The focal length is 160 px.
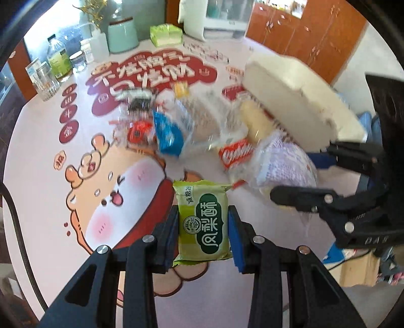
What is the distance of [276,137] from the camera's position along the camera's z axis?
12.8cm

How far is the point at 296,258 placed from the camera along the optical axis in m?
0.061

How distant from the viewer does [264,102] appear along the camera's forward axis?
0.289 m

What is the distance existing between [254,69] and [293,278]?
33.7 centimetres

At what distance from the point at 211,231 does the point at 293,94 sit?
0.851ft

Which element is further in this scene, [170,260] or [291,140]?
[291,140]

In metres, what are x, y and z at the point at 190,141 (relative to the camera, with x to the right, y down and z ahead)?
(-0.014, -0.040, 0.203)

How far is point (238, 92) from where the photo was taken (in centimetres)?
31.4

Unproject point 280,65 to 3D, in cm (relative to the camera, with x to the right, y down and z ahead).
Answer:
(22.2, -29.8, 31.9)

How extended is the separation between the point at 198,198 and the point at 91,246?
175 millimetres

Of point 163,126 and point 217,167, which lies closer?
point 163,126

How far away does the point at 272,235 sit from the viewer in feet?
0.630

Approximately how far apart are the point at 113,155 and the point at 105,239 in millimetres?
126

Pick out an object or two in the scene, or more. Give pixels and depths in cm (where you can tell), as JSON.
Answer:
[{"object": "green tissue pack", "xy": [166, 34]}, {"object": "green pineapple-cake packet", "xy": [204, 227], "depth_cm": 10.6}, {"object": "white box", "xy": [298, 100], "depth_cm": 21.1}, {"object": "wrapped bread roll", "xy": [255, 121], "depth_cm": 23.4}, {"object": "purple-print packet", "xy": [285, 164], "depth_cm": 11.2}, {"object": "teal canister", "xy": [123, 35]}]

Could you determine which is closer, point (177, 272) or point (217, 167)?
point (177, 272)

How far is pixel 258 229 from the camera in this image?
0.194 meters

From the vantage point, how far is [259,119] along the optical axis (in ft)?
0.783

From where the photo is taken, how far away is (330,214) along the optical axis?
0.071 m
